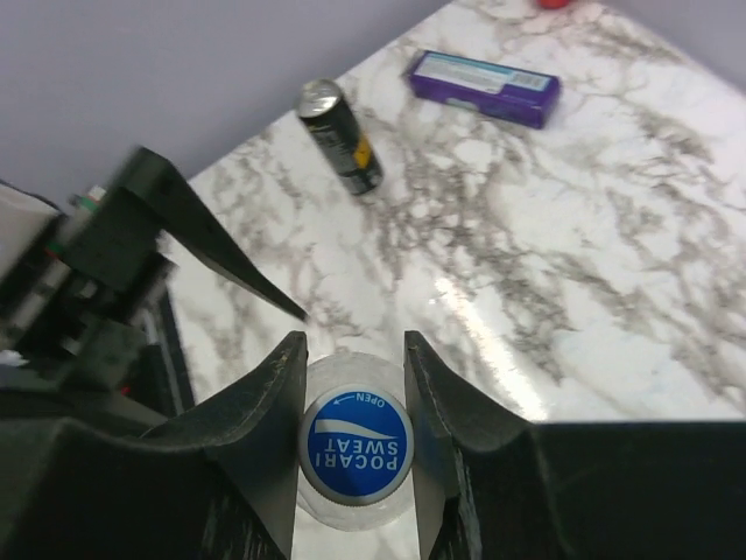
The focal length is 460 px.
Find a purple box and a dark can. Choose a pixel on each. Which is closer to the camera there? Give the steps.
Purple box: at (519, 96), depth ~ 52.7 cm
Dark can: at (322, 107), depth ~ 47.4 cm
Compare the depths: 47.4 < 52.7
Closer: dark can
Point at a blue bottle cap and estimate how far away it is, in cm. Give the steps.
Position in the image: (356, 428)
Opposite edges: (356, 384), (356, 505)
Size in pixels = 505 - 384 = 121 px
Real size ~ 2.8 cm
Distance from the camera = focal length * real size / size in pixels = 460 * 2.8 / 121 = 10.6 cm
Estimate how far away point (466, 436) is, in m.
0.068
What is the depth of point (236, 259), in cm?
23.7
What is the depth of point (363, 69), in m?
0.695
